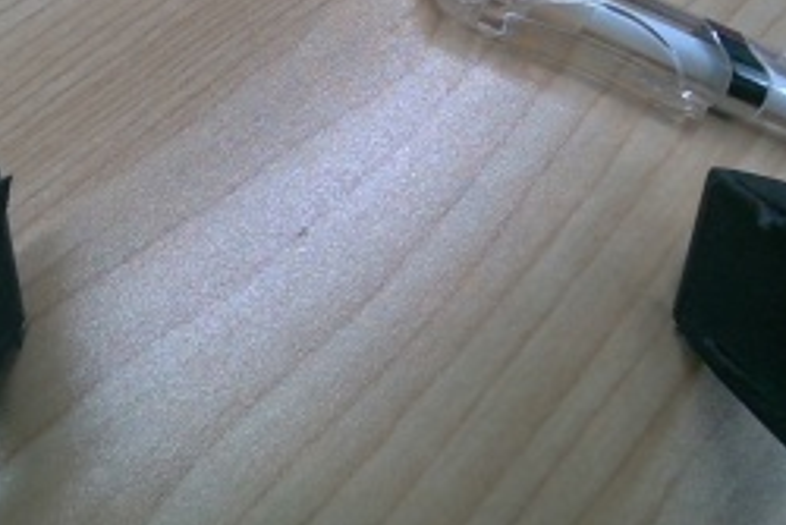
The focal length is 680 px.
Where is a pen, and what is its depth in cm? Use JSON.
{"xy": [602, 33], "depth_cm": 10.9}
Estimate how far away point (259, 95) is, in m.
0.110
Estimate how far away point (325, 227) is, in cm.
10.1
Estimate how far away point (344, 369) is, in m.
0.093
